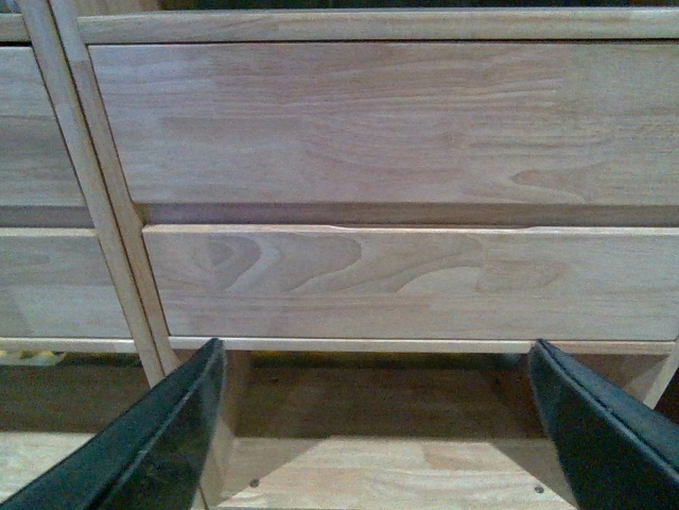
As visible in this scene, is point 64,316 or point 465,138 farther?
point 64,316

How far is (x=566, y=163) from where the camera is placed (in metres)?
0.35

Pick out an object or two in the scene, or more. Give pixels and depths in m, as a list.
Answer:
- wooden floor (382, 468): 0.685 m

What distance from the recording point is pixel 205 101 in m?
0.33

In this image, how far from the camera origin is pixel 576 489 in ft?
0.24

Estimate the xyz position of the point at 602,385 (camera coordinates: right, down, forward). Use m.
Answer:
(0.049, 0.023, 0.078)

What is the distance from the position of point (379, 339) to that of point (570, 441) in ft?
1.29

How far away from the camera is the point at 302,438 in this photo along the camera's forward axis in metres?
0.73

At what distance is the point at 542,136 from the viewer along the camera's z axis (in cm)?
34.1

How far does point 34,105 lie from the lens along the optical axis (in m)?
0.34

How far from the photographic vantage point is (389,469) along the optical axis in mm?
683

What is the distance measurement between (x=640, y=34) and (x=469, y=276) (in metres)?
0.23

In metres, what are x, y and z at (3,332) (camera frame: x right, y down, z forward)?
(-0.374, 0.080, 0.466)

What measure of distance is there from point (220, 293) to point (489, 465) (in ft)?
1.77

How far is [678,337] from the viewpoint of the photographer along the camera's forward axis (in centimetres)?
45.3

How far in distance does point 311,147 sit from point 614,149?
251 millimetres

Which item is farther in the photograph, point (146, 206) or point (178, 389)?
point (146, 206)
